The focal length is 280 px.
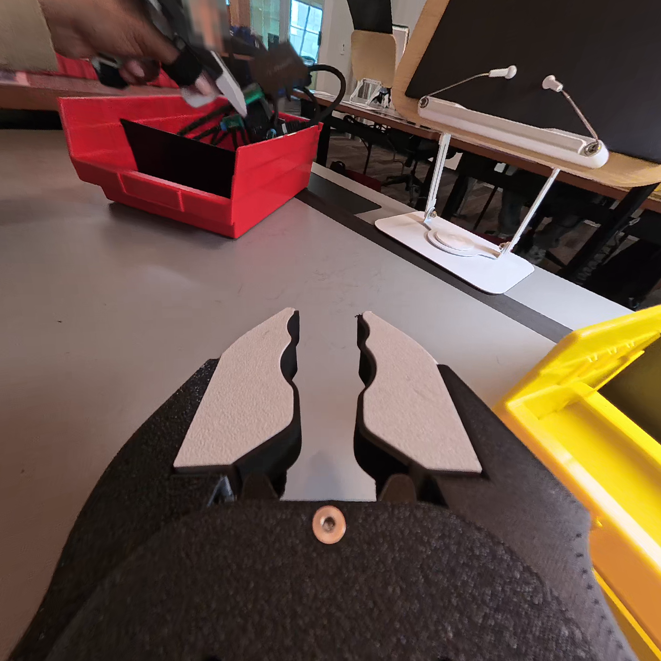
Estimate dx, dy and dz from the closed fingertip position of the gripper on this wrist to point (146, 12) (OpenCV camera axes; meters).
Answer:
(-0.167, -0.283, 0.109)

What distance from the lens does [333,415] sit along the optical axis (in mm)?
198

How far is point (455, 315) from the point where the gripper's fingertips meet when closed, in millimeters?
219

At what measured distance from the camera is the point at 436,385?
0.086 meters

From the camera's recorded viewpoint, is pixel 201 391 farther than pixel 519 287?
No

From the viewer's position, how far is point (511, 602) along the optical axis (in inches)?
1.63

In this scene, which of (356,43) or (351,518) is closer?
(351,518)

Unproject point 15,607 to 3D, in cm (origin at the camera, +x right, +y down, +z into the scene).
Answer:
(-12.8, 11.2, 11.2)

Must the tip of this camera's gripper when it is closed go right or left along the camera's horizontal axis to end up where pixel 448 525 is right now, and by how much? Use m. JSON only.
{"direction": "right", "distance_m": 0.022}

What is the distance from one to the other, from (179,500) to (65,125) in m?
0.439

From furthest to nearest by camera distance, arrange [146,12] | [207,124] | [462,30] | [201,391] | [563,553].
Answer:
1. [207,124]
2. [462,30]
3. [146,12]
4. [201,391]
5. [563,553]

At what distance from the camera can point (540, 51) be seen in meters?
0.286

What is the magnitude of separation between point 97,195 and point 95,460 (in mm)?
381

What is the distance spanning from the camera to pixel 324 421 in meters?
0.194

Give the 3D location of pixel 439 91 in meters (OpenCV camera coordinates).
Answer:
(0.134, -0.295, 0.342)

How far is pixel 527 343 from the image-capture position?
0.296 metres

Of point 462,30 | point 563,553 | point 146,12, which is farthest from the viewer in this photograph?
point 462,30

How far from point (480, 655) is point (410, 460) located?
0.031 m

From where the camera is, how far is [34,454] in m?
0.151

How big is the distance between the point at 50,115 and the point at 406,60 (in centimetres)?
66.5

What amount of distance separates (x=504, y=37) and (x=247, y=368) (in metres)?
0.450

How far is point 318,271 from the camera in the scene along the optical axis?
1.079 ft

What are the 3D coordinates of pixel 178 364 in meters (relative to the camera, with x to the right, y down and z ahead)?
(-0.113, 0.025, 0.206)

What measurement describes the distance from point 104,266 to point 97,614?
0.317 m

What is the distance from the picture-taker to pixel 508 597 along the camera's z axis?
0.042 meters

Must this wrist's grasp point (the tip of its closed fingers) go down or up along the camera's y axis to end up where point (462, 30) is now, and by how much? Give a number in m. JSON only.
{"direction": "up", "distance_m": 0.344}

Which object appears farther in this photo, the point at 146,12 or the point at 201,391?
the point at 146,12
